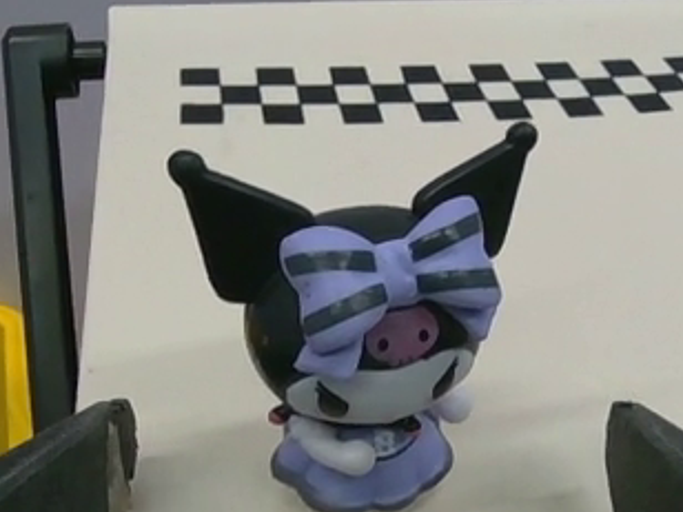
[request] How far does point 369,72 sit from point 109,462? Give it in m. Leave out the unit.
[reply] 0.190
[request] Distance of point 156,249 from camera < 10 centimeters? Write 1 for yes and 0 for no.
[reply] 0
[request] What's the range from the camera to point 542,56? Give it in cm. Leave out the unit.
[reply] 31.3
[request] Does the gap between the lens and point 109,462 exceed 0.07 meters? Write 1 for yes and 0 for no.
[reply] 1
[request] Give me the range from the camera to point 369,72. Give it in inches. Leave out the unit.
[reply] 11.7
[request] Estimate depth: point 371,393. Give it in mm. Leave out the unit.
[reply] 134
